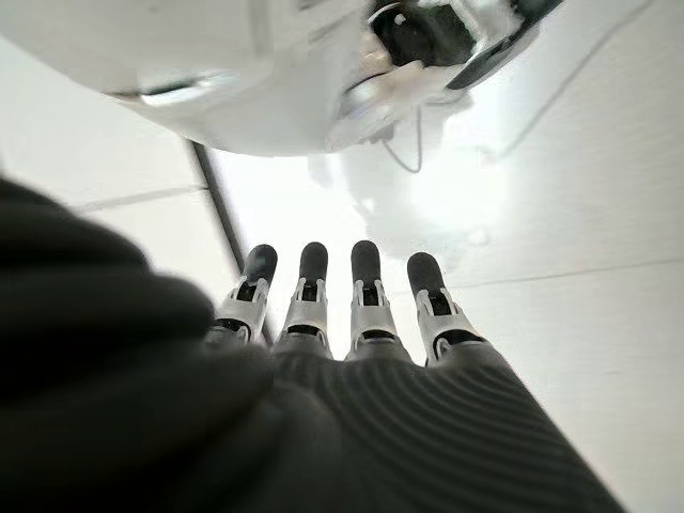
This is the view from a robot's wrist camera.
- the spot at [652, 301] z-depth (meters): 0.50
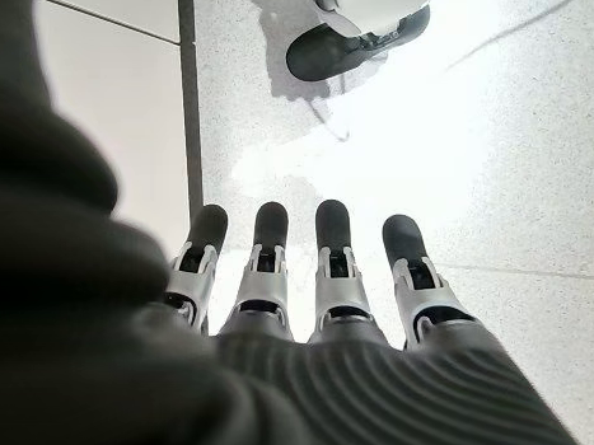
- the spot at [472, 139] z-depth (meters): 0.54
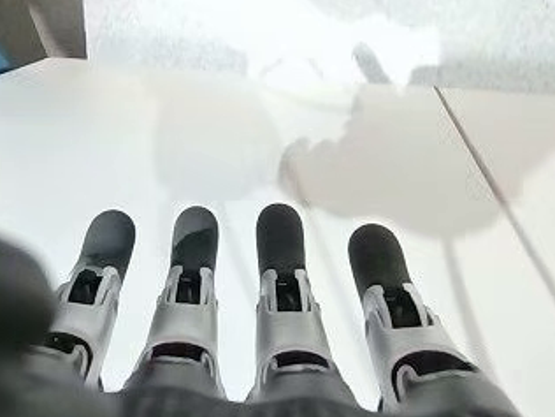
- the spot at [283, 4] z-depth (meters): 0.60
